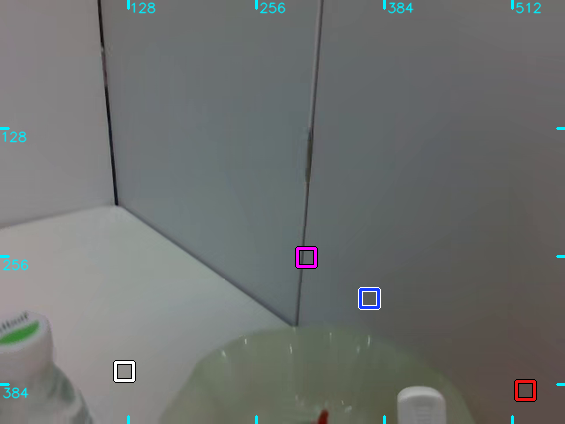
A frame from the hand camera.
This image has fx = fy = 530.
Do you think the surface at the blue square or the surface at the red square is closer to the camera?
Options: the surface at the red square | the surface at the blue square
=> the surface at the red square
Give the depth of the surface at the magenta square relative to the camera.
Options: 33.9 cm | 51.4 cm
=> 51.4 cm
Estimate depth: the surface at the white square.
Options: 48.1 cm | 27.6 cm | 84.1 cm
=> 48.1 cm
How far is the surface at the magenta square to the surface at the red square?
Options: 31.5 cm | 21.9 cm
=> 21.9 cm
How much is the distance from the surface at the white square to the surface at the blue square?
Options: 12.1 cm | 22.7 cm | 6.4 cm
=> 22.7 cm
